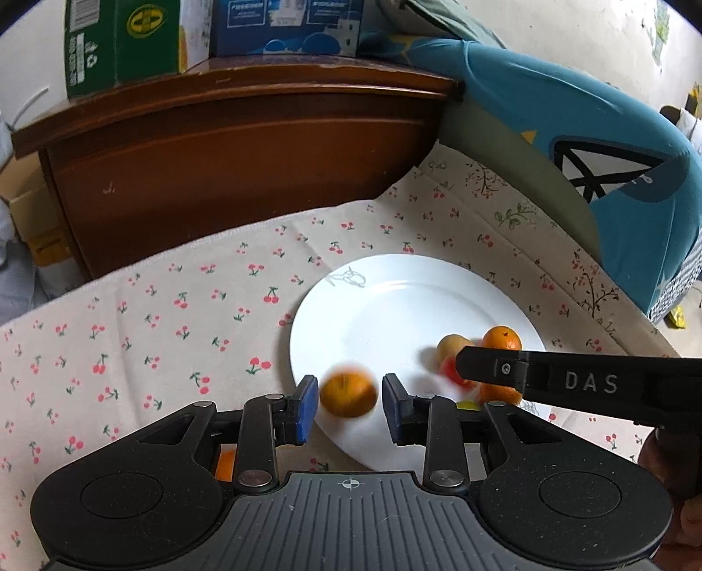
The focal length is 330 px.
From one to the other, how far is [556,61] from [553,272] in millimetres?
969

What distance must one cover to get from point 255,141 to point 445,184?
215 mm

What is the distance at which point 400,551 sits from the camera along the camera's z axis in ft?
0.136

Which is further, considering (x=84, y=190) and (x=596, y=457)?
(x=84, y=190)

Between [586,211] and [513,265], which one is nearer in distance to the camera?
[586,211]

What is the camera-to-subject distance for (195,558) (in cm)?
3.6

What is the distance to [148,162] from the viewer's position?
250mm

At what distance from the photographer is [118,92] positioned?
0.582 feet

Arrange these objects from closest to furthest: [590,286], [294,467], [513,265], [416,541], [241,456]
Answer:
[416,541] → [241,456] → [294,467] → [590,286] → [513,265]

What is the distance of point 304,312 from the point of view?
23.9 cm

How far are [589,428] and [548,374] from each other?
173 millimetres

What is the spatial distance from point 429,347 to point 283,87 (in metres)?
0.259

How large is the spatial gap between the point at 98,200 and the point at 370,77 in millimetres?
302

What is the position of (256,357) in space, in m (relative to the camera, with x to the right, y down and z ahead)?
(-0.068, 0.038, 0.222)

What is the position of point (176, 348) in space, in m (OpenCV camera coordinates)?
(-0.129, 0.033, 0.215)

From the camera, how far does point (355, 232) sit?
341 mm

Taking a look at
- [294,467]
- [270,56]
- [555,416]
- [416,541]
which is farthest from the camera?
[270,56]

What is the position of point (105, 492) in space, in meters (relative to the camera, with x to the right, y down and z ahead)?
(-0.052, 0.039, 0.045)

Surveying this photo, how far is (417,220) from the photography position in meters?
0.366

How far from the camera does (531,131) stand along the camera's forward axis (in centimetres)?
25.6

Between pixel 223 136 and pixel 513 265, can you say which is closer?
pixel 223 136

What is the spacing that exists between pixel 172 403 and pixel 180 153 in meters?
0.228

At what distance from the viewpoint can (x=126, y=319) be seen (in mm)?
222
